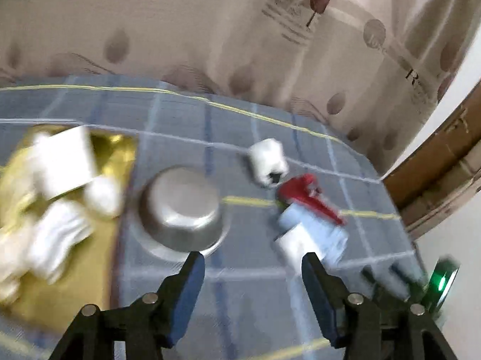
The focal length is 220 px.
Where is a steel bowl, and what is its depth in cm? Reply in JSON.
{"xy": [181, 208], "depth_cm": 23.0}
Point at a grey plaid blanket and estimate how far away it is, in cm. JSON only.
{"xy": [253, 340], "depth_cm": 20.3}
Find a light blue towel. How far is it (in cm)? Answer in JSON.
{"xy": [330, 237], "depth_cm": 30.9}
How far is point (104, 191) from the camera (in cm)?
21.5
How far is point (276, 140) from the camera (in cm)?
45.2
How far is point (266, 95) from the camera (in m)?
0.479
